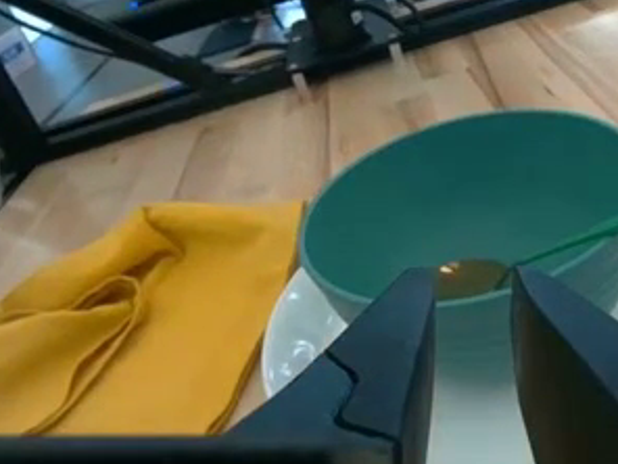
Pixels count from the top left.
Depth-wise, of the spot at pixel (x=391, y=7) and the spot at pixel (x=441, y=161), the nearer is the spot at pixel (x=441, y=161).
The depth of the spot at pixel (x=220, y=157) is 621 mm.
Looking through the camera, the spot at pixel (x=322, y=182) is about 515 mm away.
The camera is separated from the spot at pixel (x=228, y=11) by 1087 mm.
